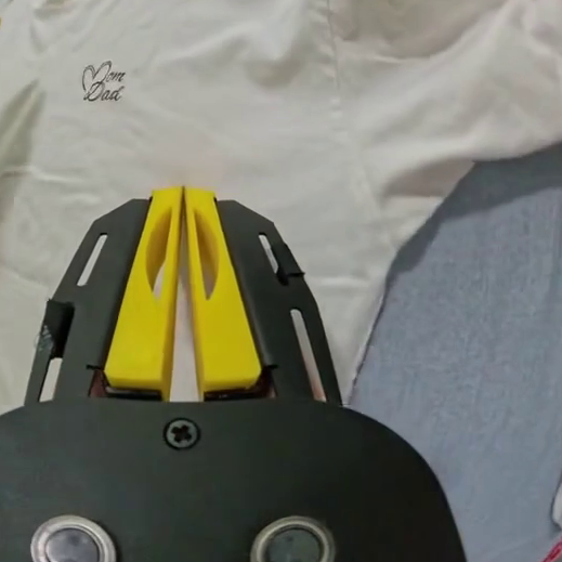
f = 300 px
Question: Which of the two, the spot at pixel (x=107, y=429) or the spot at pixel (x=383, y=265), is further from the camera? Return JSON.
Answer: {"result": "spot at pixel (x=383, y=265)"}

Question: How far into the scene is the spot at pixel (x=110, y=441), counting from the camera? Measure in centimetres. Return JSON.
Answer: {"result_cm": 4.6}

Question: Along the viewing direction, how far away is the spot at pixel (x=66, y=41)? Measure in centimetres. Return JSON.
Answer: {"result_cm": 17.6}

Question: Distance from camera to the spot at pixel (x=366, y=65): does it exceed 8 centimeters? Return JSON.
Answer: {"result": true}

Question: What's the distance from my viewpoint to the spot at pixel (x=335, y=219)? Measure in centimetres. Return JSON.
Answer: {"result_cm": 16.6}

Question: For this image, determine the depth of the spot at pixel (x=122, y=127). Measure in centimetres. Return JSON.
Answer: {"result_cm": 17.6}

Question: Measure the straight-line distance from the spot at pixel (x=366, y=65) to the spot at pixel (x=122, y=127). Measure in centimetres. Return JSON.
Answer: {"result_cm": 17.6}

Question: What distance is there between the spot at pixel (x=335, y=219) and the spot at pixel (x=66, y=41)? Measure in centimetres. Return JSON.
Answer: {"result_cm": 30.2}

